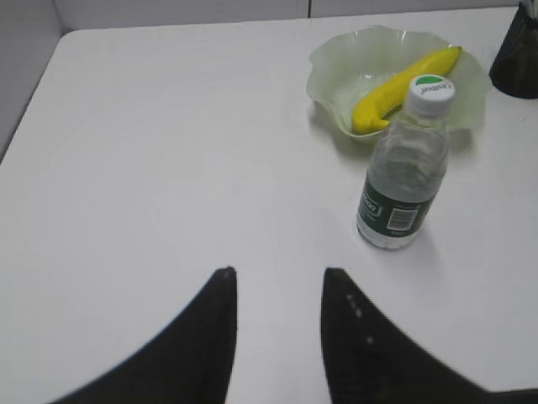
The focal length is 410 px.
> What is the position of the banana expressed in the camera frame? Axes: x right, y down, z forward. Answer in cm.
(12.7, -9.8, 47.5)
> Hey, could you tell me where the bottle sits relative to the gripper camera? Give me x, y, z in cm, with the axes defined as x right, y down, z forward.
(10.6, -1.7, 31.5)
